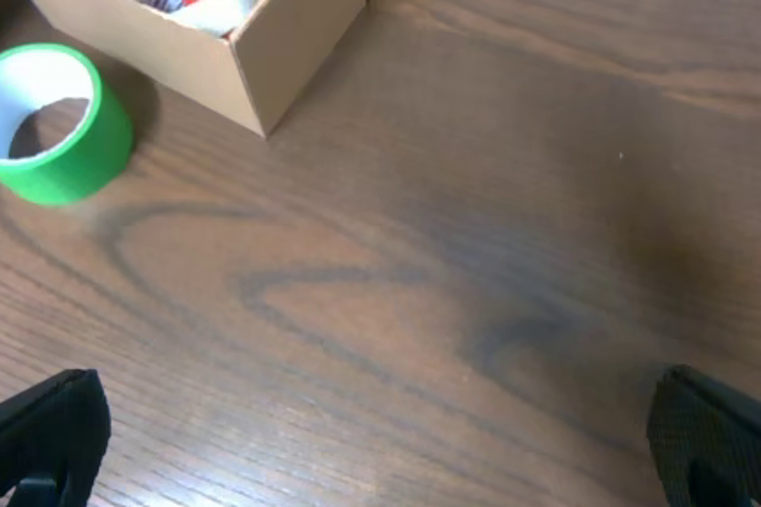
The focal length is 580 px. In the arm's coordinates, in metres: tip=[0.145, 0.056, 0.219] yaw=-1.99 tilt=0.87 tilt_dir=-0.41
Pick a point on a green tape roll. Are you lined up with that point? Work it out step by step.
Green tape roll: at (36, 75)
Where the gripper would land, going straight down: (379, 452)
Gap right in the picture ~ -0.223 m
Gap up in the picture ~ 0.218 m
Picture right, in the arm's axes = (cos(yaw), sin(yaw)) = (cos(-1.99), sin(-1.99)) = (-0.407, -0.913)
Picture up, in the arm's axes = (-sin(yaw), cos(yaw)) = (0.913, -0.407)
Move = gap right * picture right + gap up * picture up = -0.223 * (-0.407, -0.913) + 0.218 * (0.913, -0.407) = (0.290, 0.115) m
Goal = tip + move = (0.145, 0.056) + (0.290, 0.115) = (0.435, 0.171) m
Length of the move = sqrt(0.290**2 + 0.115**2) = 0.312 m
Lined up (within 0.02 m)? 0.312 >= 0.02, so no
